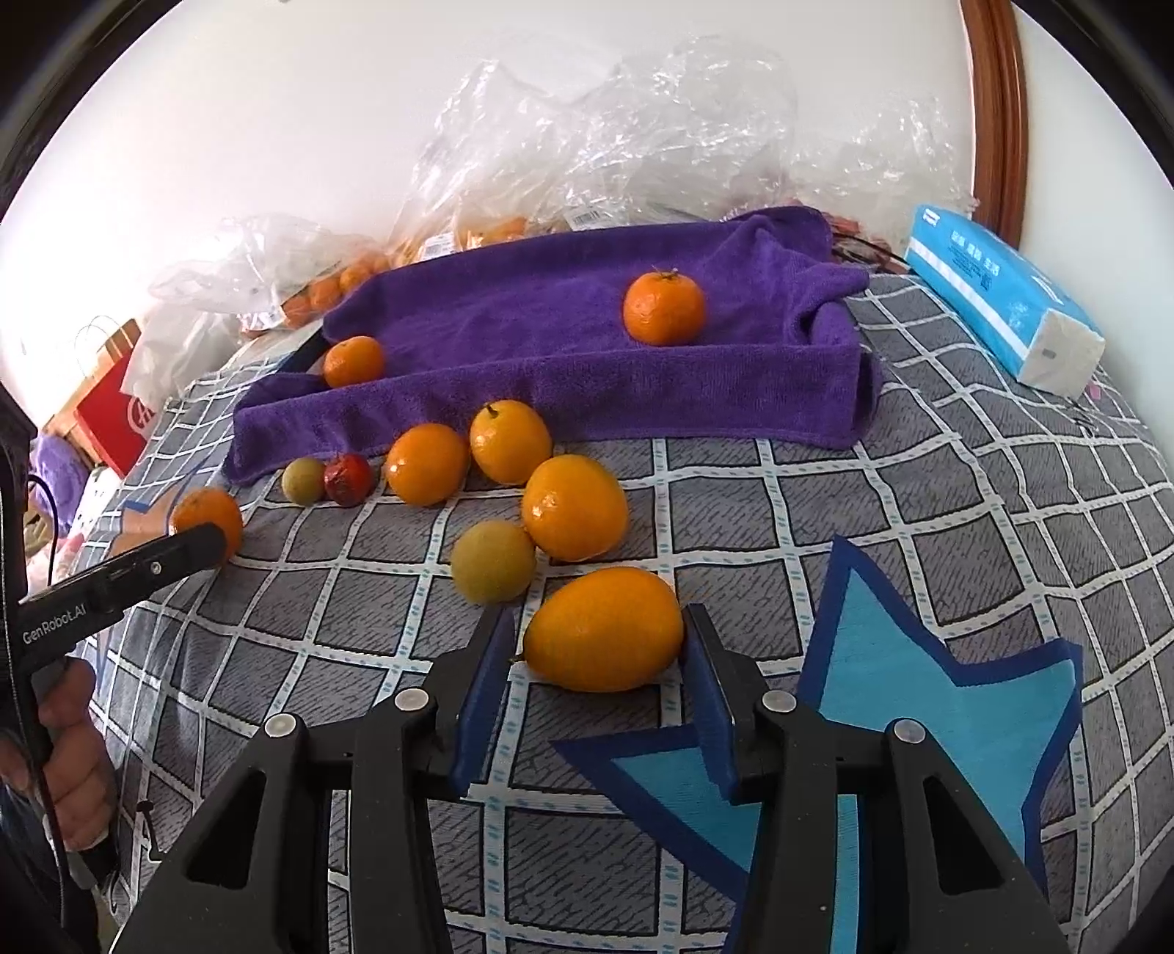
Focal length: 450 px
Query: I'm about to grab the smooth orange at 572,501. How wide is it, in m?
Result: About 0.031 meters.
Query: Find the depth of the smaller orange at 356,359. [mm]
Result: About 234 millimeters.
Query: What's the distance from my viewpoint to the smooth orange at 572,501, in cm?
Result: About 13.4 centimeters.
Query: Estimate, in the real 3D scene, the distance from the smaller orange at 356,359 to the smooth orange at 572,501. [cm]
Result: About 18.8 centimeters.
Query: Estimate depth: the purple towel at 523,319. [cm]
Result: About 27.3 centimeters.
